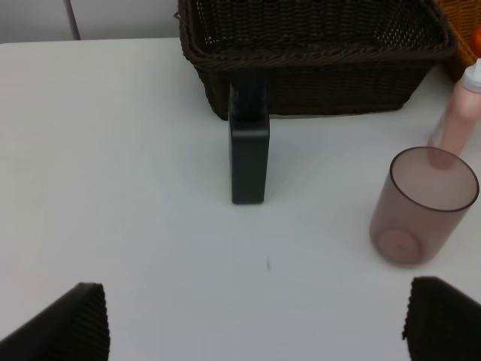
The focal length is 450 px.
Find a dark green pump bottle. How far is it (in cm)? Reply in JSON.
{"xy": [248, 154], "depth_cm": 40.2}
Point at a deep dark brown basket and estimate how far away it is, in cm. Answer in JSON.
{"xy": [316, 75], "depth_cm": 48.5}
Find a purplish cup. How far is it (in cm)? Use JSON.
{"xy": [422, 207], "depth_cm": 35.1}
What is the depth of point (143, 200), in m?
0.464
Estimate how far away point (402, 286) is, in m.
0.415
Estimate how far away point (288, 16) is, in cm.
60.8
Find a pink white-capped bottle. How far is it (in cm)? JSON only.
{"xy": [458, 121], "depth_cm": 45.1}
